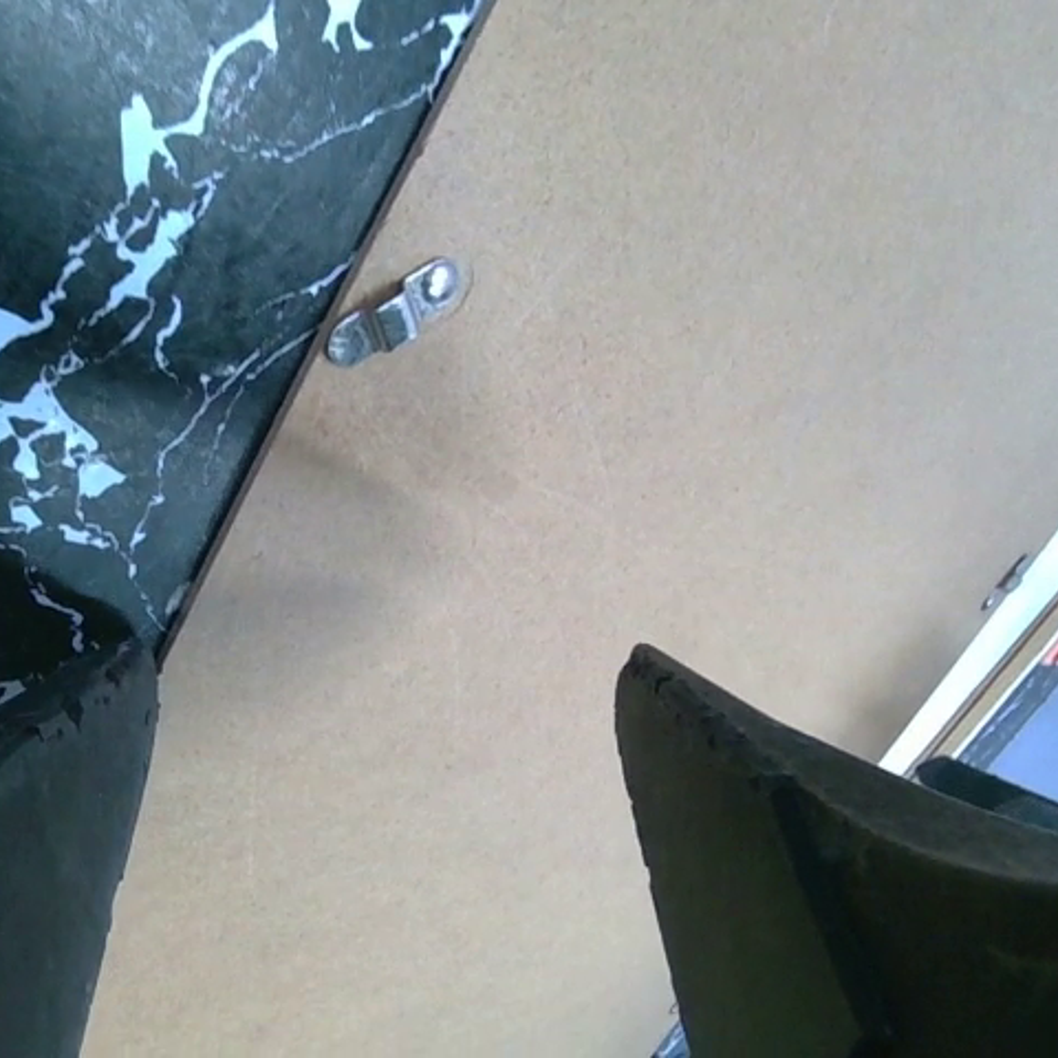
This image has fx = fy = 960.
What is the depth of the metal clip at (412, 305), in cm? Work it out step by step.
Real size ≈ 2.4 cm
Opposite edges: (330, 361), (464, 271)
Size in pixels = √((464 − 330)² + (361 − 271)²) = 161 px
Distance = focal length × real size ÷ size in pixels = 960 × 2.4 ÷ 161 = 14.3 cm
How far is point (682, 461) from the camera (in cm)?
19.5
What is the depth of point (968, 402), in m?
0.266
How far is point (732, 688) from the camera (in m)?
0.265
